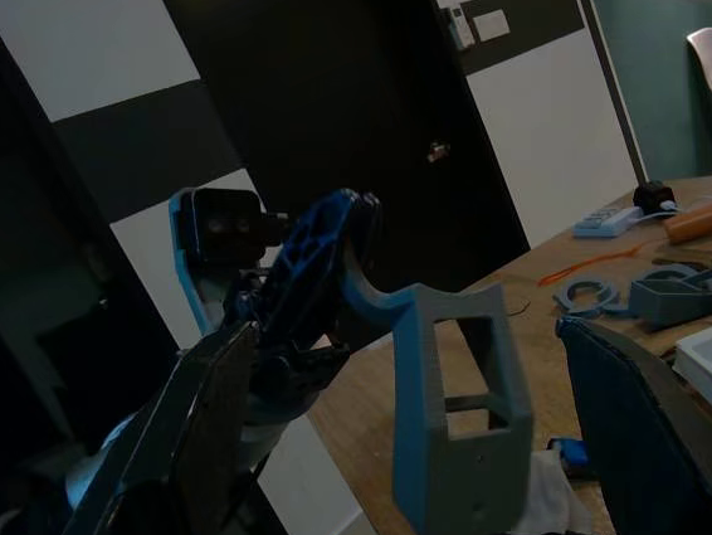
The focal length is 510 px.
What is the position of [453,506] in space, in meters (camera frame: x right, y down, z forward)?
(0.023, 0.057, 0.121)

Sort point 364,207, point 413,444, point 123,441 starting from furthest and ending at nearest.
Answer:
point 364,207 > point 413,444 > point 123,441

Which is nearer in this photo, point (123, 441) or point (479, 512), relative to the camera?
point (123, 441)

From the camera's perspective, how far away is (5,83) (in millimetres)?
1091

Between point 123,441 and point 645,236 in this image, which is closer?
point 123,441

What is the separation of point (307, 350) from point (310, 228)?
48 millimetres

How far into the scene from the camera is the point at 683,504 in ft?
0.215

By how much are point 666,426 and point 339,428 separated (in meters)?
0.493

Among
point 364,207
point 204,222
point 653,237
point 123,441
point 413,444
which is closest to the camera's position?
point 123,441

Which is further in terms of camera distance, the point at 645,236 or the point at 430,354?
the point at 645,236

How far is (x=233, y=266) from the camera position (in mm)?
257

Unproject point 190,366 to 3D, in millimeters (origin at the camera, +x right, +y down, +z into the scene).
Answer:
(-28, 17, 86)

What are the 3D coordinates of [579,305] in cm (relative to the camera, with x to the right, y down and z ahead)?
(25.7, 4.3, 57.8)

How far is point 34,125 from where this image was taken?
1112mm

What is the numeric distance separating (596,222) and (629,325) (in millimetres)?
320

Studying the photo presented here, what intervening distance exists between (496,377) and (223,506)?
78mm

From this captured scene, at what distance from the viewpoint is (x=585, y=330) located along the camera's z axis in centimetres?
9.8

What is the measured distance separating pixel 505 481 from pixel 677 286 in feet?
1.408

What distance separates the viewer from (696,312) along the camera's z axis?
442 mm

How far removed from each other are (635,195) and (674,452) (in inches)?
31.77

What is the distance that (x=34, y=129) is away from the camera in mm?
1113

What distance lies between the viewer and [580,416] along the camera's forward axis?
100 mm

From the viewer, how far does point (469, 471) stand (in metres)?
0.122
